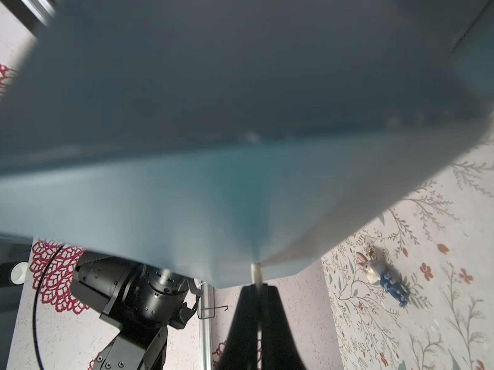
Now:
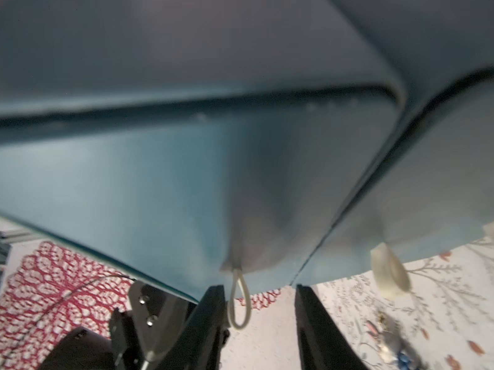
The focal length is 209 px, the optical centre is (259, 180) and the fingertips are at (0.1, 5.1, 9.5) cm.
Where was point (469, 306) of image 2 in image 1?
[440, 213]
